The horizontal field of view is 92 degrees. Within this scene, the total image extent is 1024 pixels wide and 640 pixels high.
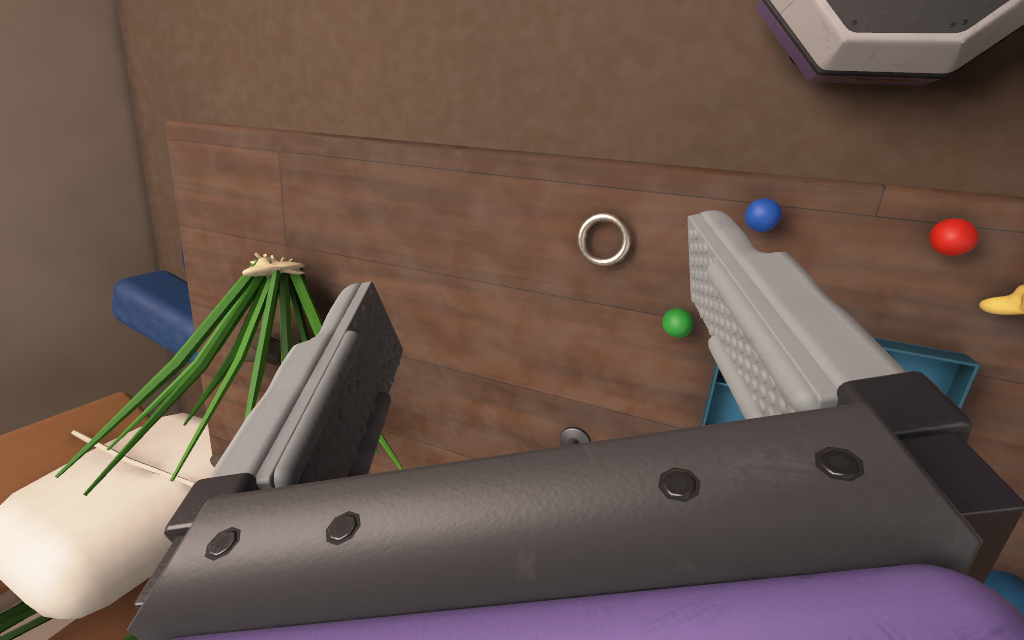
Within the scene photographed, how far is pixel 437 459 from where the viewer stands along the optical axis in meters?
0.784

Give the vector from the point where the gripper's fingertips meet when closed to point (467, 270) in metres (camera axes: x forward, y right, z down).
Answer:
(0.514, -0.067, -0.057)

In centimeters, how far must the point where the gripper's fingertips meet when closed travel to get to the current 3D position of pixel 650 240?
45.0

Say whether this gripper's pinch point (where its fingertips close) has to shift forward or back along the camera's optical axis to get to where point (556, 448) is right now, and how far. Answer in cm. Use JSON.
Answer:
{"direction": "back", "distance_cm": 8.6}

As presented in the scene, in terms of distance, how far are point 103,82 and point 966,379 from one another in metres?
2.530

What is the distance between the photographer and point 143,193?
6.603 ft

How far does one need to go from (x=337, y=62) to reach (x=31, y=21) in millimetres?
1026

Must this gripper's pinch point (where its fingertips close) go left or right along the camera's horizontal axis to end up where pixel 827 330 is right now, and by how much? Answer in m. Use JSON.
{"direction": "right", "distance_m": 0.049}

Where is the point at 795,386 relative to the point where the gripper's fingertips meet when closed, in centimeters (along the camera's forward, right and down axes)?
(-7.3, 4.0, 2.1)

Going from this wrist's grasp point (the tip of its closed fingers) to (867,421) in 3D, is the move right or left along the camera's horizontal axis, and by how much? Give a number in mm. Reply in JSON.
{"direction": "right", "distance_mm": 37}

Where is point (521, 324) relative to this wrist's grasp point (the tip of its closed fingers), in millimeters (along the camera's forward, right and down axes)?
(507, 6, 16)

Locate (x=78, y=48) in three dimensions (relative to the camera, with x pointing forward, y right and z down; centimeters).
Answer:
(172.3, -151.5, -94.9)

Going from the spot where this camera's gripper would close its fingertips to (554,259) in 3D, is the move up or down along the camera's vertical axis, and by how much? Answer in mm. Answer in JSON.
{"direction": "up", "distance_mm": 66}

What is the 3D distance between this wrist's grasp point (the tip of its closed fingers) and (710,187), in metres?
0.449

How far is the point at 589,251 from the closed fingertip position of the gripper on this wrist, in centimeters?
45.1

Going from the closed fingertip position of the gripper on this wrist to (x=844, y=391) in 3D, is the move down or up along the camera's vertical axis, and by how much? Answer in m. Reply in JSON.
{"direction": "down", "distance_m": 0.021}

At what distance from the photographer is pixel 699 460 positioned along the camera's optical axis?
61mm

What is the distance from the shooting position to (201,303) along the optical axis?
2.911 ft

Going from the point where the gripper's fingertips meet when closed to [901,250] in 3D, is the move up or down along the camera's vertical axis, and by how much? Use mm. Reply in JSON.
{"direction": "up", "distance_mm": 58}

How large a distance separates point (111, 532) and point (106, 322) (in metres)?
1.182
